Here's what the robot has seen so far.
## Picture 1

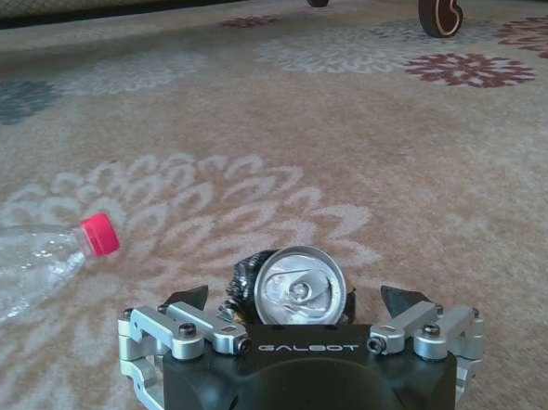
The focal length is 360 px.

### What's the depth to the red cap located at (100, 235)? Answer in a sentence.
The red cap located at (100, 235) sits about 26.7 cm away.

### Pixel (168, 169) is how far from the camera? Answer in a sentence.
I'd say 41.8 cm.

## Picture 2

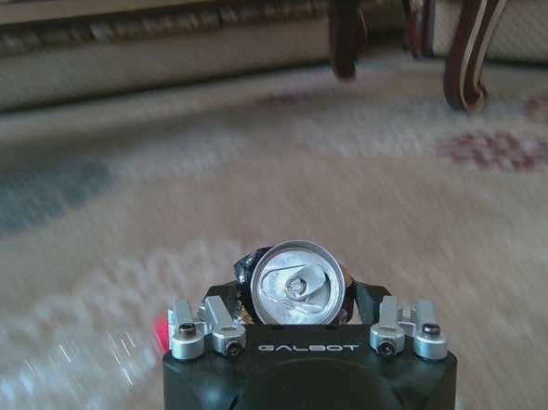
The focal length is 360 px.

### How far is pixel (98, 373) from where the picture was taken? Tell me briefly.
About 31.4 cm.

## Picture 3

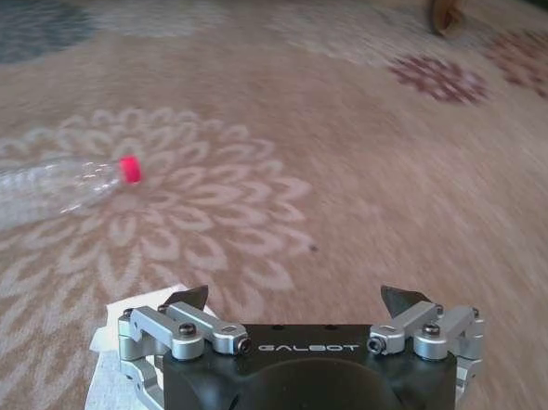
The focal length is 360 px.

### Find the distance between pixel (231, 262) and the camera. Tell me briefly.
Estimated at 39.3 cm.

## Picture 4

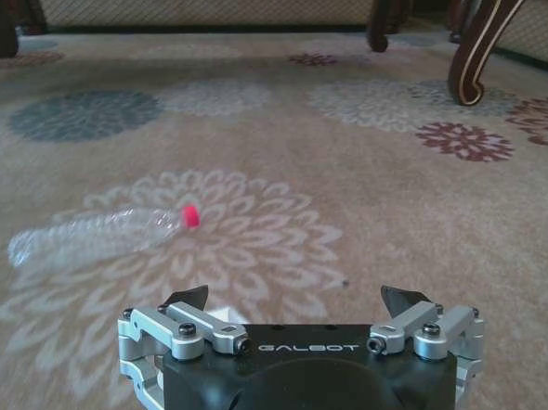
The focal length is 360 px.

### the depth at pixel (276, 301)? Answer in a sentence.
That's 44.0 cm.

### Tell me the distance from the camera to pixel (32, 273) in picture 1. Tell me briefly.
Close to 25.6 cm.

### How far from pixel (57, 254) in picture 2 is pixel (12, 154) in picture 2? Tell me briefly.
approx 67.5 cm

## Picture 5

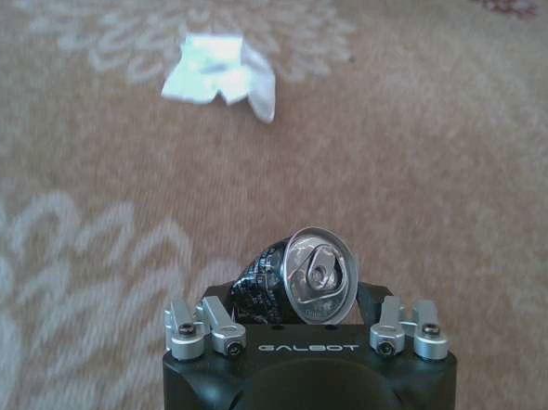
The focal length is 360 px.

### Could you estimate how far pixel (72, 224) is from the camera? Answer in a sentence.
I'd say 25.7 cm.

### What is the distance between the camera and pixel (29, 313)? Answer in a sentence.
That's 21.4 cm.

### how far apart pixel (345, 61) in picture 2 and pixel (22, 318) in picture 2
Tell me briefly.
Close to 133.7 cm.

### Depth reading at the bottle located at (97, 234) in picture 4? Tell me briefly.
About 47.4 cm.

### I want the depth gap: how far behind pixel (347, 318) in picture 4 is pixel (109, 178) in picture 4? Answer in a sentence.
It's 25.1 cm deeper.

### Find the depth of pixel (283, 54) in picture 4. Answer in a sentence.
That's 149.9 cm.

